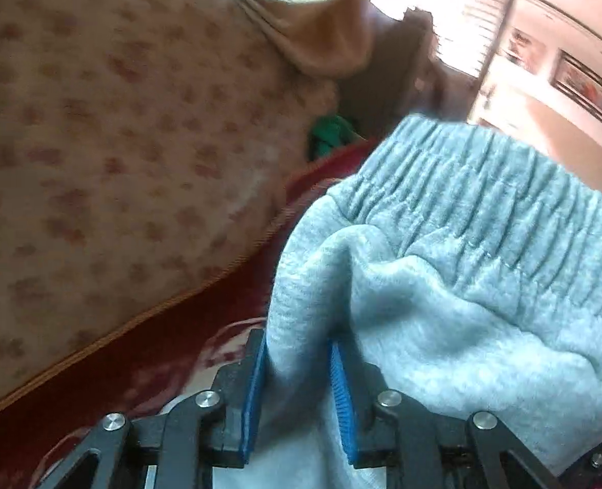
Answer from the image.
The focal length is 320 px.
Less than 7 cm from the camera: is that where the grey sweatpants seen at x=482, y=269 is?
[A] Yes [B] No
=> [B]
Please report the distance between the lens and the floral sofa back cushion seen at x=72, y=142.
[A] 28.2 cm [B] 6.6 cm [C] 13.6 cm
=> [A]
Need to know if pixel x=466, y=359 is further from the camera than pixel x=265, y=5.
[A] No [B] Yes
=> [A]
In this picture, how far from the camera is pixel x=271, y=255?
[A] 56.0 cm [B] 90.8 cm
=> [A]
distance camera pixel x=361, y=203
[A] 3.5 cm [B] 8.0 cm [C] 12.0 cm [D] 5.3 cm
=> [C]
Distance of pixel x=271, y=408 from camera < 20 cm?
[A] No [B] Yes
=> [B]
From where this photo was taken, how far away is pixel x=175, y=86?
[A] 39.8 cm [B] 23.2 cm [C] 68.5 cm [D] 13.5 cm
=> [A]
